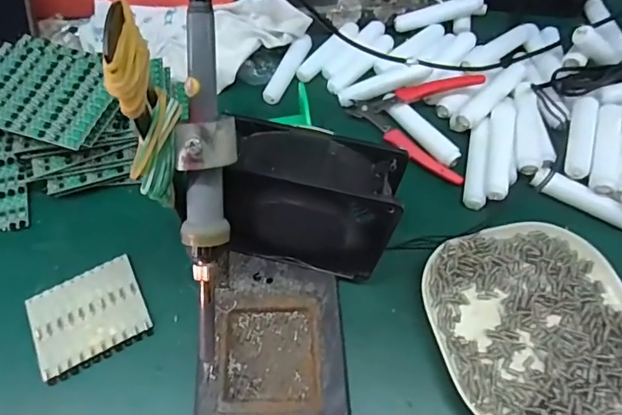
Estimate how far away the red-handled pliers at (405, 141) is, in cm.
42.3
